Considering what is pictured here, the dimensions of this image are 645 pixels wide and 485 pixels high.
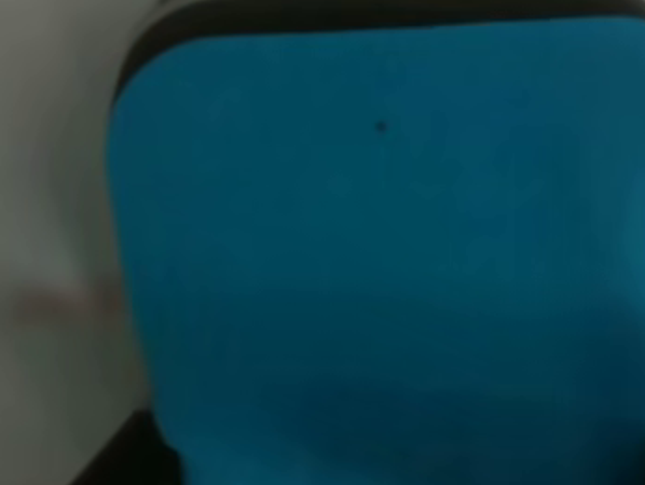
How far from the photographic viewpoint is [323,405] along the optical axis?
0.104m

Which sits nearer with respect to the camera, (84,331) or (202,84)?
(202,84)

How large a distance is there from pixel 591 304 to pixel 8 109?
0.058 meters

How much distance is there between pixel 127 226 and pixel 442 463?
0.038m

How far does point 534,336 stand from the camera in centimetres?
10.1

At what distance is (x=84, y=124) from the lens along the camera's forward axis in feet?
0.368

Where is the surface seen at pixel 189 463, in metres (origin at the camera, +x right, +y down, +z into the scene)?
(-0.013, 0.021, 0.107)

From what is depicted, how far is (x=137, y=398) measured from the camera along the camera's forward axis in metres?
0.130

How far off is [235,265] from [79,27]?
28mm

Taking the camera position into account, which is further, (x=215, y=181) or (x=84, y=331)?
(x=84, y=331)

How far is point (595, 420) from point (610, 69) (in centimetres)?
3.4

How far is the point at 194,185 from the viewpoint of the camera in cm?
9.5

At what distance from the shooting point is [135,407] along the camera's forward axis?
13.1cm

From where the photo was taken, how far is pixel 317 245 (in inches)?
3.82

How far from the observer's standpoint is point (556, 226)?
0.316 ft

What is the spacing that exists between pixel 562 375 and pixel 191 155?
1.56 inches

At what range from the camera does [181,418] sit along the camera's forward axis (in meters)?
0.105

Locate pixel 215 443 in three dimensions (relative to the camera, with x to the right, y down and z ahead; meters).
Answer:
(-0.010, 0.019, 0.106)

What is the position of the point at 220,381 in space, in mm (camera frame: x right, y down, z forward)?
(-9, 13, 103)
